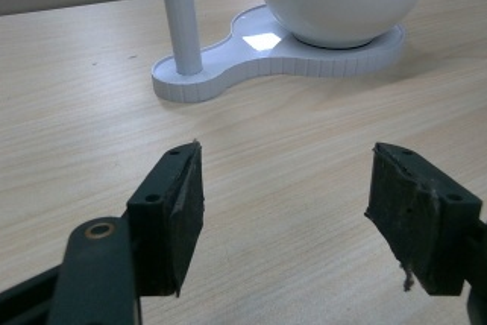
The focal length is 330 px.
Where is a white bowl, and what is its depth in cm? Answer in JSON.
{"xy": [331, 5], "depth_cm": 23.2}
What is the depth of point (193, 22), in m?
0.224
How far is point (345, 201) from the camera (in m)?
0.162
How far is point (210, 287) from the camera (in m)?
0.127
